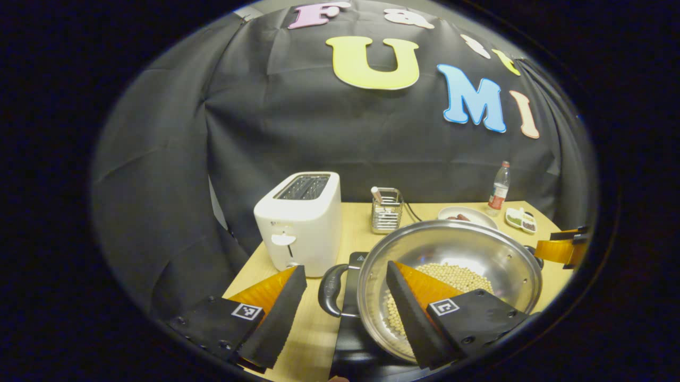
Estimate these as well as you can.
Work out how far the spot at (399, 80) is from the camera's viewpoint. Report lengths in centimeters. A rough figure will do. 43 cm
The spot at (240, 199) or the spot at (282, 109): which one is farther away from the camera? the spot at (240, 199)
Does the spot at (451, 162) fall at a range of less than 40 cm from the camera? no
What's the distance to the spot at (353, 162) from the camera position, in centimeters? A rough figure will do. 58 cm
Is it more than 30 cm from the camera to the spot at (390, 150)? yes
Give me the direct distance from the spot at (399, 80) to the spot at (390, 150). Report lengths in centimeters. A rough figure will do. 30 cm
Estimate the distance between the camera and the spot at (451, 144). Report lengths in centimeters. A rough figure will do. 53 cm
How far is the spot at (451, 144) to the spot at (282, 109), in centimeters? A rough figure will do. 63 cm
